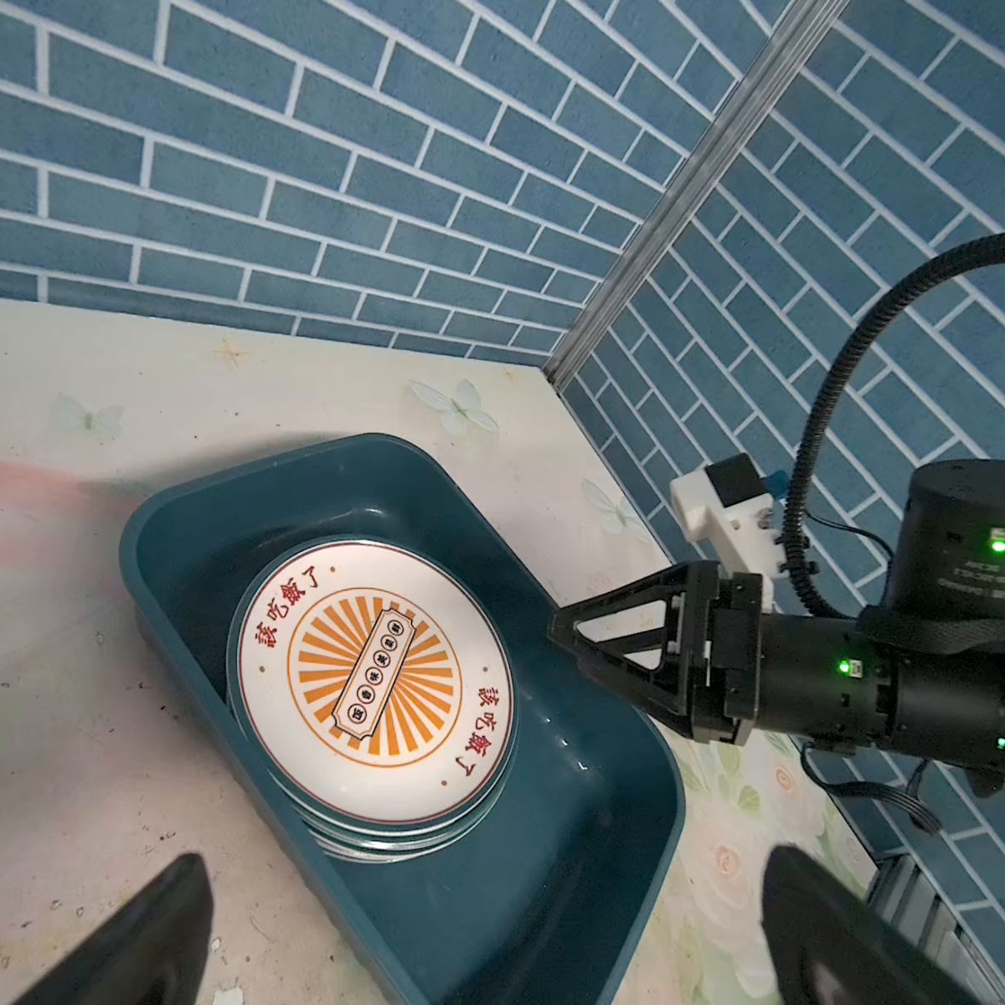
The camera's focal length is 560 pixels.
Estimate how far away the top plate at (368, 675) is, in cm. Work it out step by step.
Real size: about 17.2 cm
Edges: (289, 556), (460, 811)
Size in pixels = sqrt((460 - 289)^2 + (811 - 556)^2) = 307 px
Distance from the camera = focal length * real size / size in pixels = 560 * 17.2 / 307 = 31.4 cm
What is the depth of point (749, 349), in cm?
69.6
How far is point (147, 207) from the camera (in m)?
0.448
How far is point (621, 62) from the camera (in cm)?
54.8
